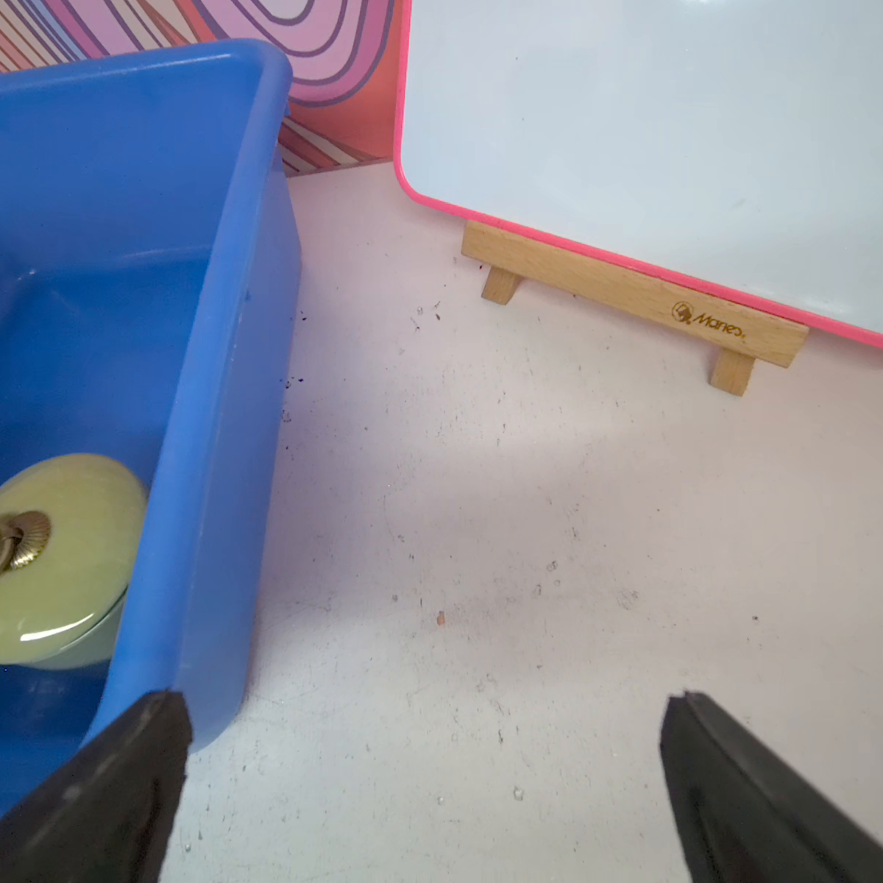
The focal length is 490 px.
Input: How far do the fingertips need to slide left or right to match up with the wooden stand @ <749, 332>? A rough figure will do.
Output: 6 in right.
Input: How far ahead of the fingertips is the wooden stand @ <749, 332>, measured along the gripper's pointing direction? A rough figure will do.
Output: Estimated 7 in.
